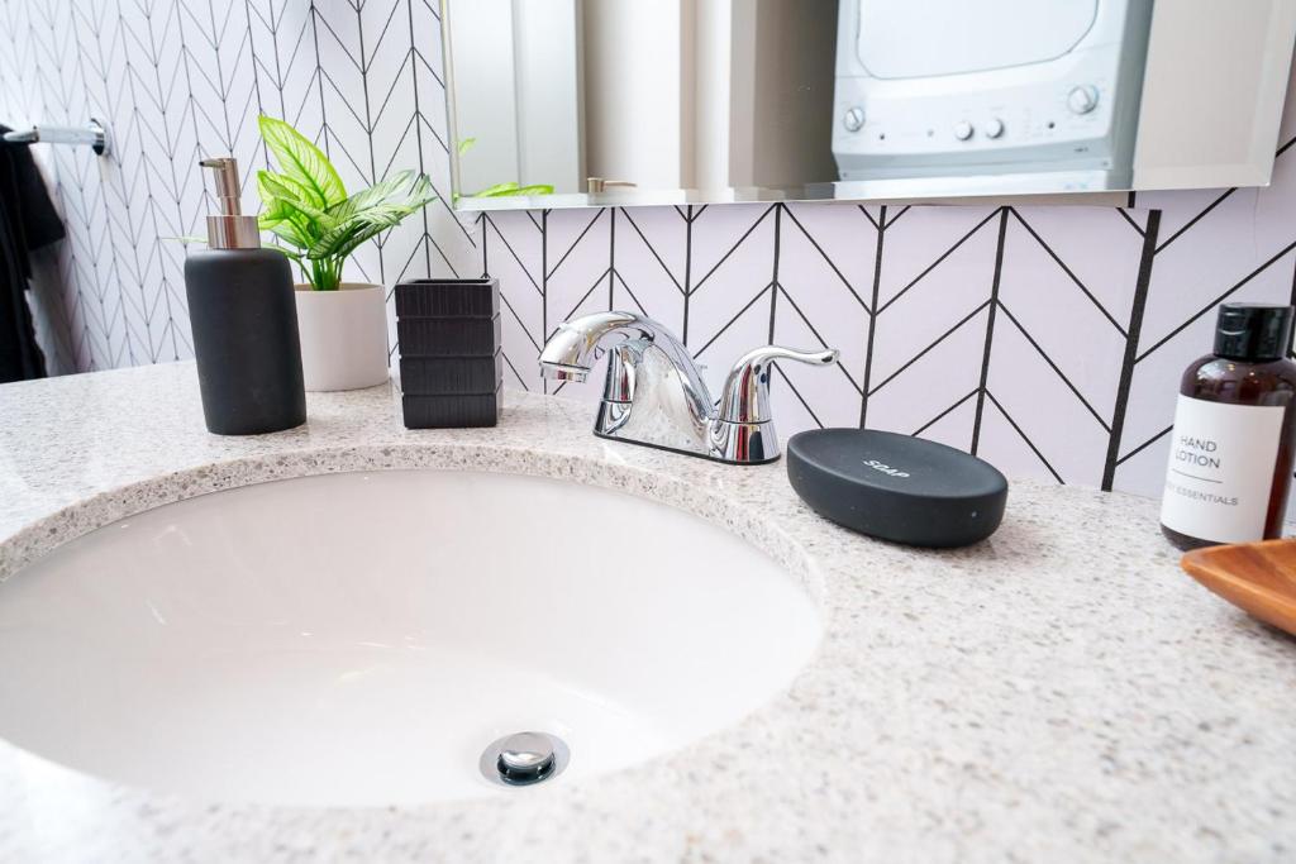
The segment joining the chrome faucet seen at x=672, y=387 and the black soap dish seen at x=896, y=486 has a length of 18.3 centimeters.
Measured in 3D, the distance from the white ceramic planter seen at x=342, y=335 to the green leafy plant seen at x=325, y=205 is 10.2 centimeters.
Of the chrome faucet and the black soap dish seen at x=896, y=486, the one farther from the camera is the chrome faucet.
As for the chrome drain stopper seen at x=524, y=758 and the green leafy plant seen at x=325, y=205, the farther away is the green leafy plant.
